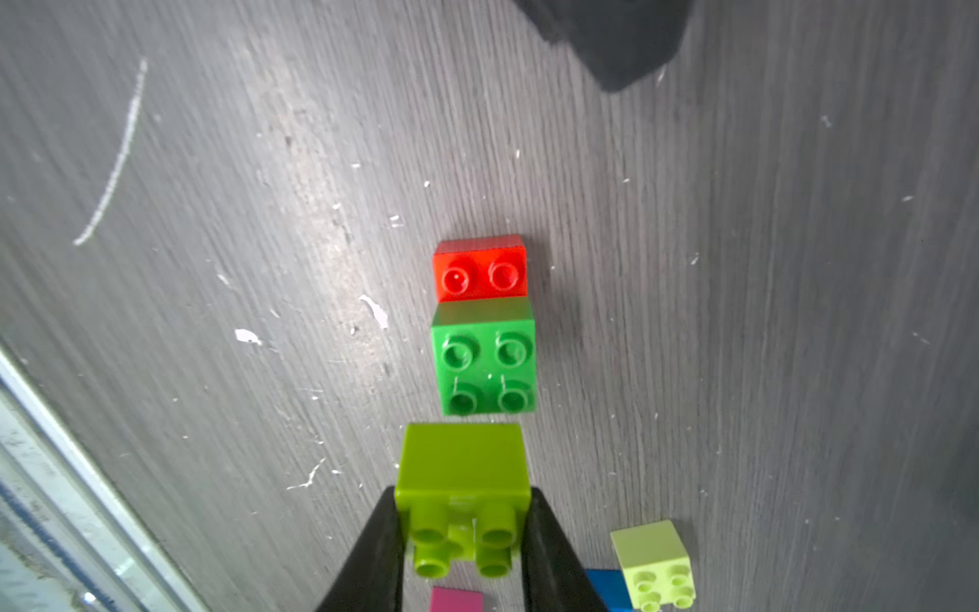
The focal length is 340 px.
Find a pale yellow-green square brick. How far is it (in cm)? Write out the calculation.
Pixel: (654, 559)
Endpoints: (624, 575), (689, 561)
Size in pixels = √((689 − 624)² + (575 − 561)²) = 66 px
Real size ≈ 3.1 cm
Distance from the camera = focal length × real size / size in pixels = 340 × 3.1 / 66 = 16.0 cm
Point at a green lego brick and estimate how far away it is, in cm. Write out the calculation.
Pixel: (464, 481)
Endpoints: (395, 501), (529, 501)
Size in pixels = 529 − 395 = 134 px
Real size ≈ 3.1 cm
Distance from the camera = focal length × real size / size in pixels = 340 × 3.1 / 134 = 7.9 cm
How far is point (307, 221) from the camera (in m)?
0.13
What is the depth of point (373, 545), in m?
0.07
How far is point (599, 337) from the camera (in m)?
0.14
